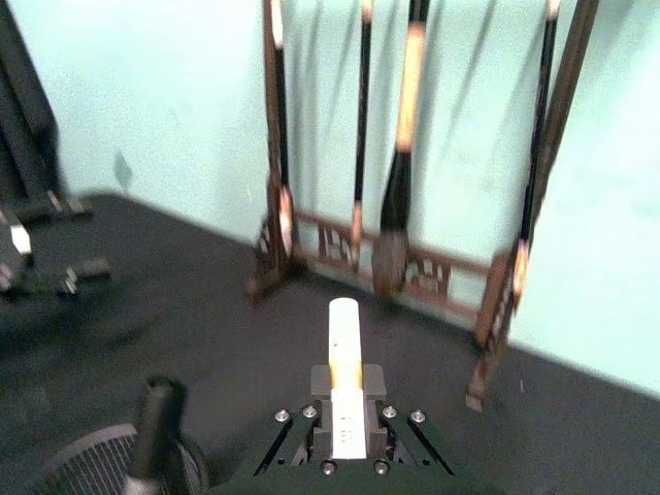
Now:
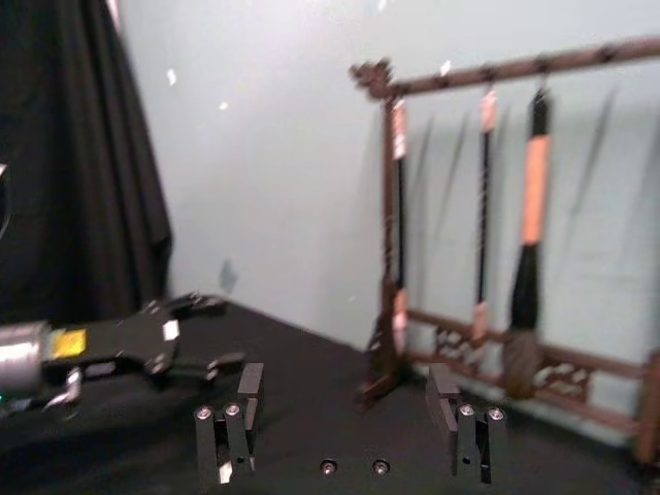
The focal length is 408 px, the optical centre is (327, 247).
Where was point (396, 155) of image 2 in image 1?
[275, 44]
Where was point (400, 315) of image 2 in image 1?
[284, 216]
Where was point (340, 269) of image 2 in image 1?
[235, 165]
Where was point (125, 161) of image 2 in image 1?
out of view
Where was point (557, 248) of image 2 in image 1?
[436, 150]
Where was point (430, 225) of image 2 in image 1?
[320, 121]
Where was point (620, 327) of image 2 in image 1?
[482, 228]
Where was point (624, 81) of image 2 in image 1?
out of view
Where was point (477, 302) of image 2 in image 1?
[354, 206]
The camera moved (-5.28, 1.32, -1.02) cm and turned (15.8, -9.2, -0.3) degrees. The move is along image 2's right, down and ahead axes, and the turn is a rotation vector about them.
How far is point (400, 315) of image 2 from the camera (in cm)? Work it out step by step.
In image 1: (284, 216)
Lens distortion: small
With the camera's turn undone = (284, 216) rotated by (-15.8, 9.2, 0.3) degrees = (350, 330)
Disparity in x = 350 - 400 = -50 px
Pixels from centre = 350 - 327 = 23 px
Depth = (focal length * move right - pixels from centre * move ahead) / disparity = (408 * (-5.28) - 23 * (-1.02)) / (-50) = (-2154.24 - (-23.46)) / (-50) = -2130.78 / (-50) = 42.6 cm
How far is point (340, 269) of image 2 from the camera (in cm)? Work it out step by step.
In image 1: (235, 165)
Lens distortion: small
With the camera's turn undone = (235, 165) rotated by (-15.8, 9.2, 0.3) degrees = (303, 279)
Disparity in x = 303 - 340 = -37 px
Pixels from centre = 303 - 327 = -24 px
Depth = (focal length * move right - pixels from centre * move ahead) / disparity = (408 * (-5.28) - (-24) * (-1.02)) / (-37) = (-2154.24 - 24.48) / (-37) = -2178.72 / (-37) = 58.9 cm
